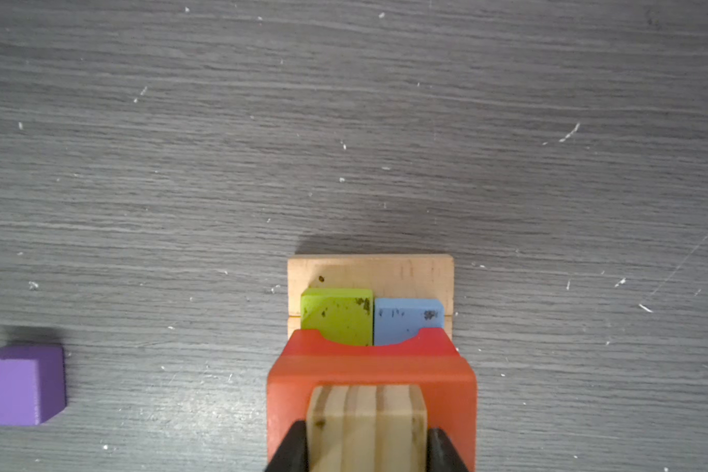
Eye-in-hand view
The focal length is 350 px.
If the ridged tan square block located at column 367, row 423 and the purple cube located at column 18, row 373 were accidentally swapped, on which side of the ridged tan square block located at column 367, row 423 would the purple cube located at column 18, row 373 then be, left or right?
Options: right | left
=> right
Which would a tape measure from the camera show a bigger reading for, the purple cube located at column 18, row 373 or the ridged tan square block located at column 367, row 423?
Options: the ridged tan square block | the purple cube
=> the purple cube
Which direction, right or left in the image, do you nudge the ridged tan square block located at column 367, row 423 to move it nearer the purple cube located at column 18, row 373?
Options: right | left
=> left
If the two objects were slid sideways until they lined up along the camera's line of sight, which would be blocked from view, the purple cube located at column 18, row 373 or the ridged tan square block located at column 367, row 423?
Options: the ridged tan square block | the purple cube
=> the purple cube
